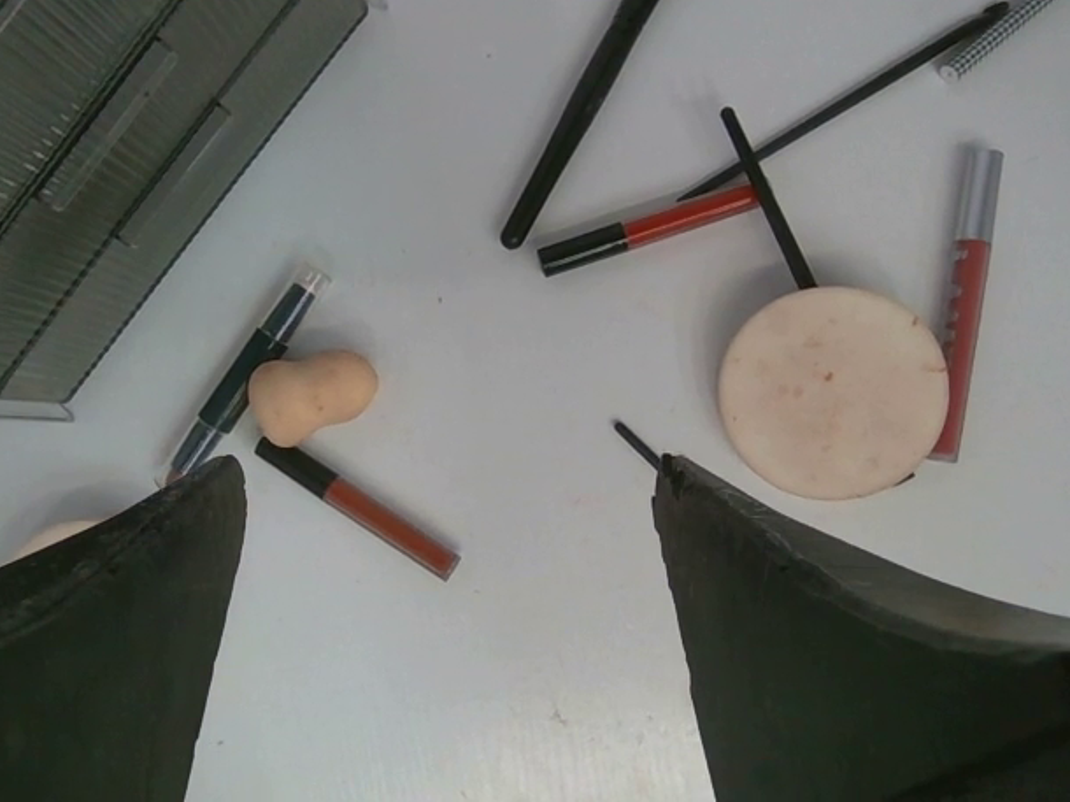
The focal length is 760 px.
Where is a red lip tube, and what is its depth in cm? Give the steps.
Position in the image: (981, 174)
Endpoints: (943, 461), (986, 148)
Apparent span = √((986 - 943)² + (461 - 148)²) = 316 px
Actual span ≈ 13.4 cm
Depth = focal length × actual span / apparent span = 760 × 13.4 / 316 = 32.2 cm
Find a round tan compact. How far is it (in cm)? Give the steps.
Position in the image: (832, 367)
Endpoints: (720, 393), (948, 393)
Apparent span = 948 - 720 = 228 px
Actual span ≈ 8.6 cm
Depth = focal length × actual span / apparent span = 760 × 8.6 / 228 = 28.7 cm
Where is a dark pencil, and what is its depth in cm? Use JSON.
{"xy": [521, 221], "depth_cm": 33.6}
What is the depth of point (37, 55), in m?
0.224
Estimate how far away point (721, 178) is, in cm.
33.4
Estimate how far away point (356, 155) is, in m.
0.356
